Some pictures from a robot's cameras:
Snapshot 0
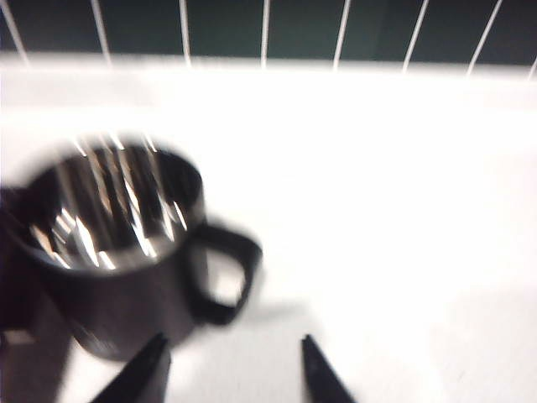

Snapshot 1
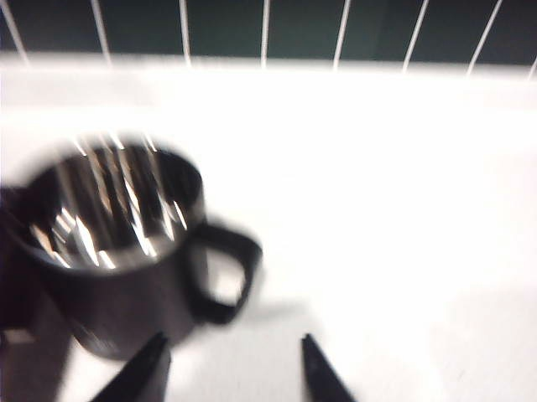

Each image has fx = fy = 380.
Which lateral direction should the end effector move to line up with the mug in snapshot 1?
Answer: Left.
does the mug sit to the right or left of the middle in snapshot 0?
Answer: Left.
